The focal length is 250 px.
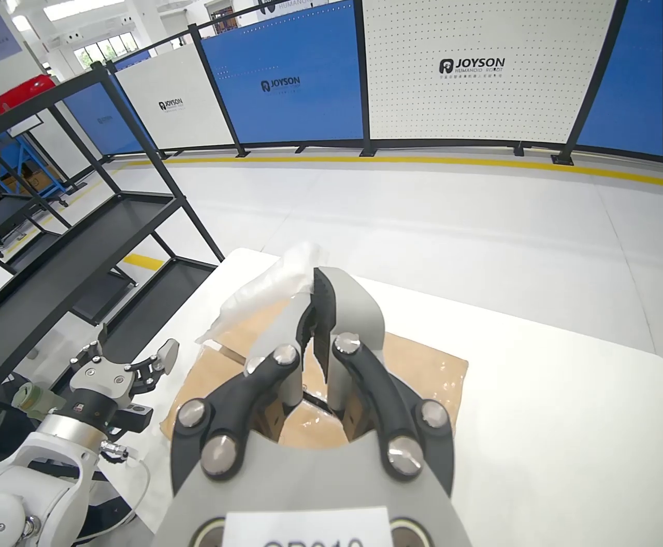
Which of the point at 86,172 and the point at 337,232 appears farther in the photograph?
the point at 86,172

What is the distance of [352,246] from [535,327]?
40.98 inches

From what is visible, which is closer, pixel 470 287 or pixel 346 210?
pixel 470 287

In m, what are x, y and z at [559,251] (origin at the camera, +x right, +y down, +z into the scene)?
(1.204, -0.121, 1.199)

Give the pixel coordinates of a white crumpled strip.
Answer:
[275,291]

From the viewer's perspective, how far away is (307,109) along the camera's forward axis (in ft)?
6.88

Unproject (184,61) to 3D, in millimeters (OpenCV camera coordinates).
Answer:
(-1235, -1929, 2120)

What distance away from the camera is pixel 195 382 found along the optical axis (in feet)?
1.08

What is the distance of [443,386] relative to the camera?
0.27m

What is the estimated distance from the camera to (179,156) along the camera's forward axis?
2.88 metres

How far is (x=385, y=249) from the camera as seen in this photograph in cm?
138.6

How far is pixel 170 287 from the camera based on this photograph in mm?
1011

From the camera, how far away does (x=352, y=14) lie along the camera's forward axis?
5.084ft

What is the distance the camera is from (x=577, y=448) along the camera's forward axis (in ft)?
1.08

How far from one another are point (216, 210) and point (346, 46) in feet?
5.06

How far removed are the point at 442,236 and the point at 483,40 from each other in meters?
1.31

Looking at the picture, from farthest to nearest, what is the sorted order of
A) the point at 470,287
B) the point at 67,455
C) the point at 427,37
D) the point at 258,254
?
the point at 427,37 → the point at 470,287 → the point at 258,254 → the point at 67,455

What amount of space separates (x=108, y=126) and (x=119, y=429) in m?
3.93
